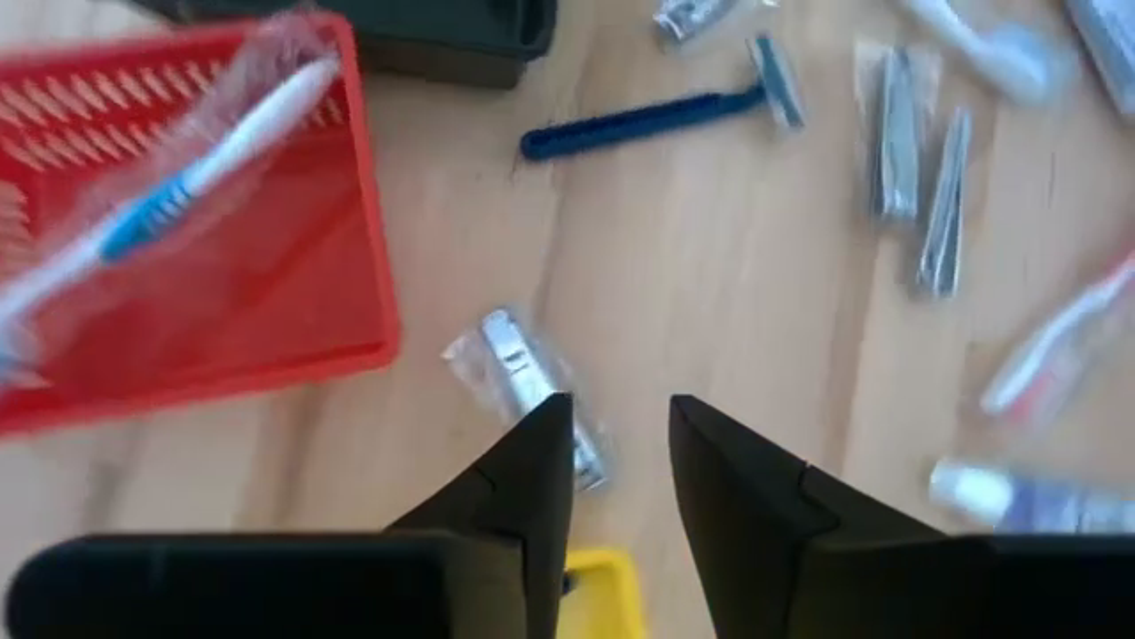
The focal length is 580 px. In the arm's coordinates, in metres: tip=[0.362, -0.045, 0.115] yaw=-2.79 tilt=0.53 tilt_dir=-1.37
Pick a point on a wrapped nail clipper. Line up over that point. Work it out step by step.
Wrapped nail clipper: at (529, 386)
Going straight down, the gripper lands at: (573, 425)
Error right in the image ≈ -0.017 m
Error up in the image ≈ 0.015 m
Image right, in the arm's axes = (cos(yaw), sin(yaw)) = (cos(-2.79), sin(-2.79)) = (-0.939, -0.344)
Image up, in the arm's axes = (-sin(yaw), cos(yaw)) = (0.344, -0.939)
Move = error right × image right + error up × image up = -0.017 × (-0.939, -0.344) + 0.015 × (0.344, -0.939) = (0.021, -0.008) m
Goal = tip + move = (0.362, -0.045) + (0.021, -0.008) = (0.383, -0.053) m
Length of the move = √(0.021² + (-0.008)²) = 0.022 m
Lined up already (within 0.02 m)? 0.022 ≥ 0.02, so no
